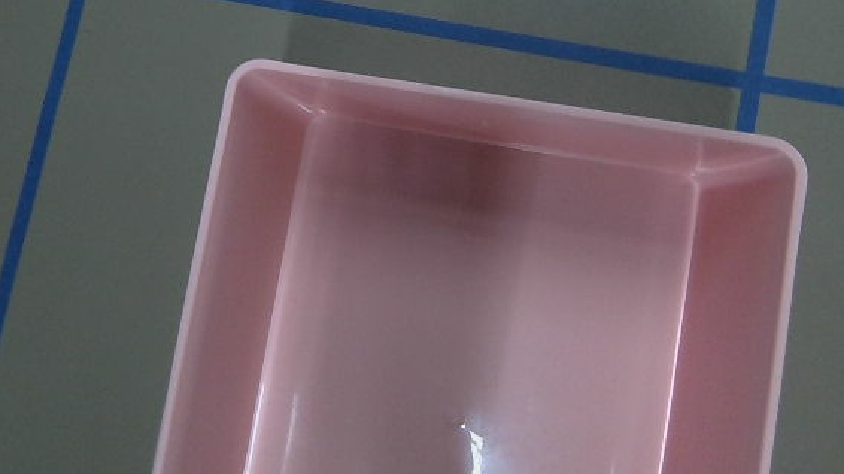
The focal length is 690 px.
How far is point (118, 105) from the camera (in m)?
0.421
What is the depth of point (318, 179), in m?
0.401
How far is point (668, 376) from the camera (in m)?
0.371
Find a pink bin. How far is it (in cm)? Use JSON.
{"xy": [458, 295], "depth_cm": 38.6}
